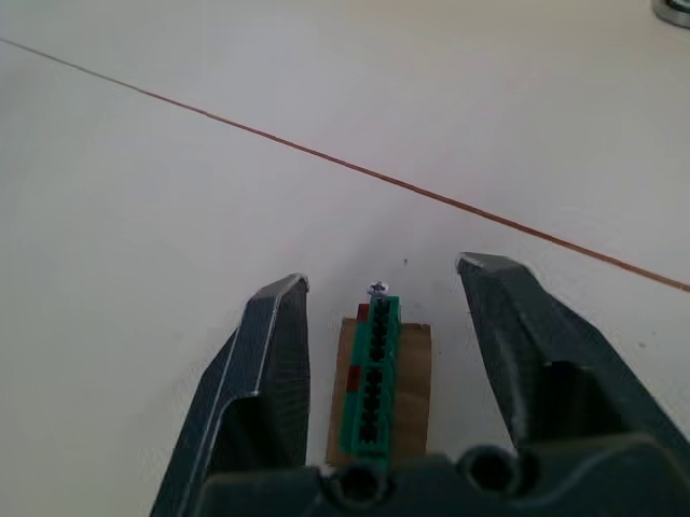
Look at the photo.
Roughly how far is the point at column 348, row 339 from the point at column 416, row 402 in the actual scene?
2.6 centimetres
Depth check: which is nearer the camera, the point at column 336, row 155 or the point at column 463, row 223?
the point at column 463, row 223
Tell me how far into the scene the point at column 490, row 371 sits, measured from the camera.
9.1 centimetres
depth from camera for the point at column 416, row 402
11.3 centimetres
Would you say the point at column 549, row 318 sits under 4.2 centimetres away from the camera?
nope
